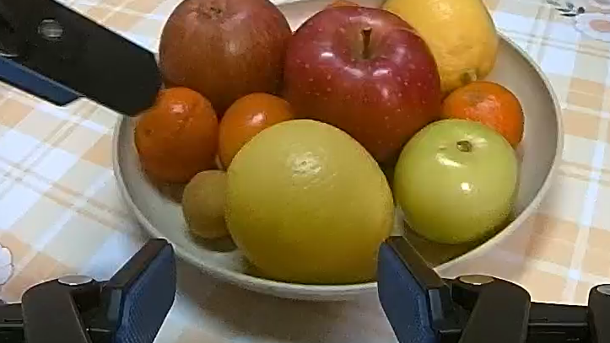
Q: If the robot turned its wrist camera as little as possible so that the green apple just slipped out of view, would it turn left or right?
A: left
Q: If the green apple had been mistakenly moved to exactly where the green fruit at (307, 197) is, which way would it need to go back in the image, right or left?
A: right
